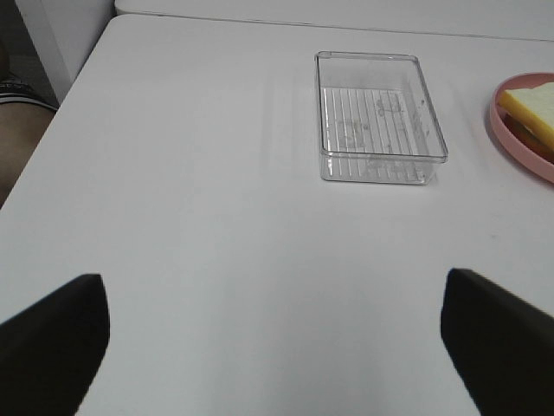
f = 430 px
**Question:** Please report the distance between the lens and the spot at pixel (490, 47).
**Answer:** 26.6 inches

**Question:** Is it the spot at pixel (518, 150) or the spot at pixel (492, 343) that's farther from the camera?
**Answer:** the spot at pixel (518, 150)

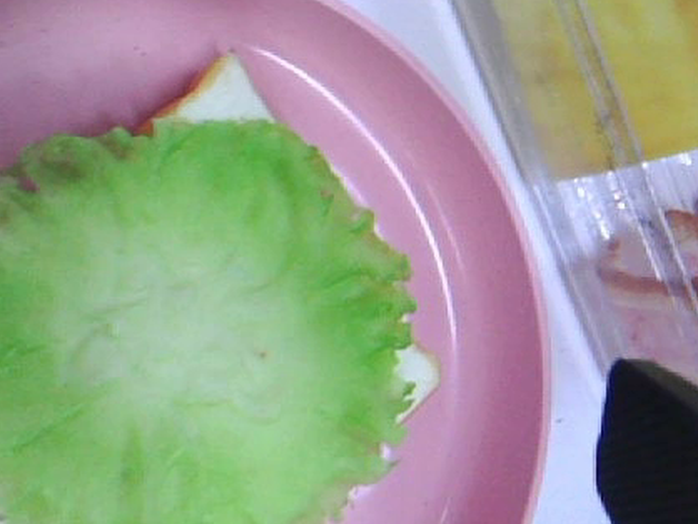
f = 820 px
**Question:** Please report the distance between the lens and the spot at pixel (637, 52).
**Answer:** 9.0 inches

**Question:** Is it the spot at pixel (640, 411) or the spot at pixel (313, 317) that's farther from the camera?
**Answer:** the spot at pixel (313, 317)

